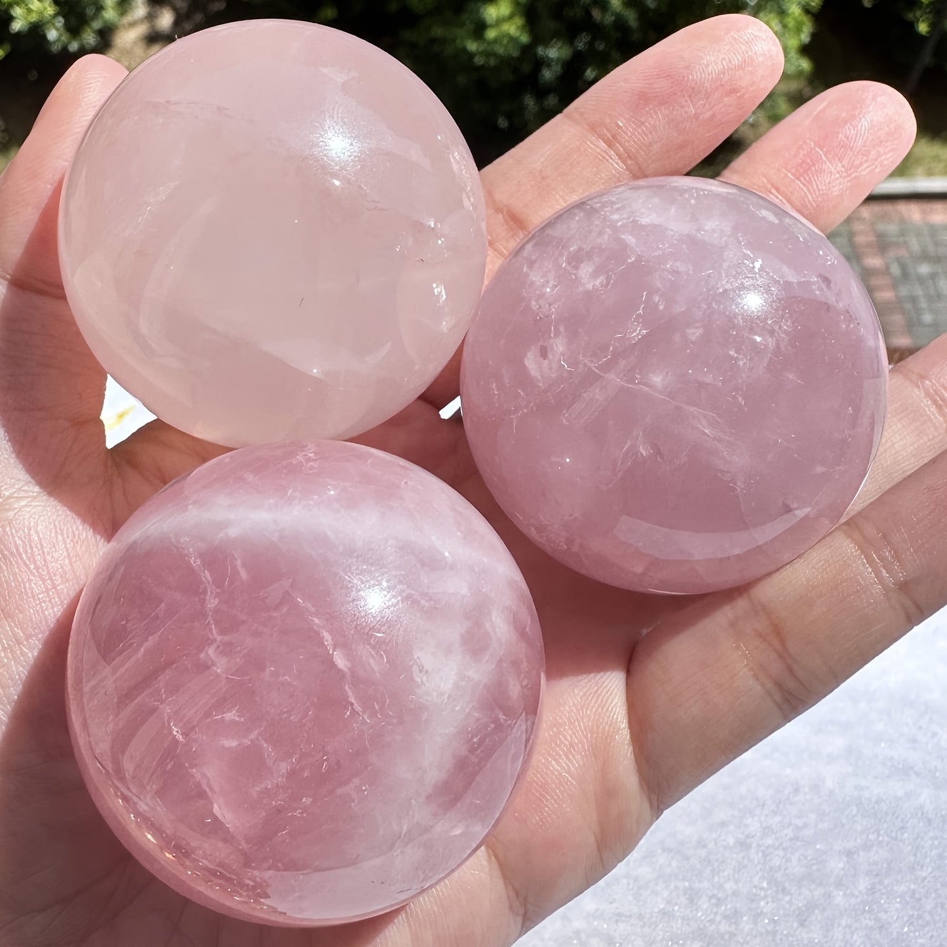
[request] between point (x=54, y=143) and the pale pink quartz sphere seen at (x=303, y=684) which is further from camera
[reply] I think point (x=54, y=143).
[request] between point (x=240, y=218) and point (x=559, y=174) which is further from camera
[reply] I think point (x=559, y=174).
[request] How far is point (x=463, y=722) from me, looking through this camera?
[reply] Its depth is about 176 mm.
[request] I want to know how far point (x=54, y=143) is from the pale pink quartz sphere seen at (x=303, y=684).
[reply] About 86 mm, straight-line.
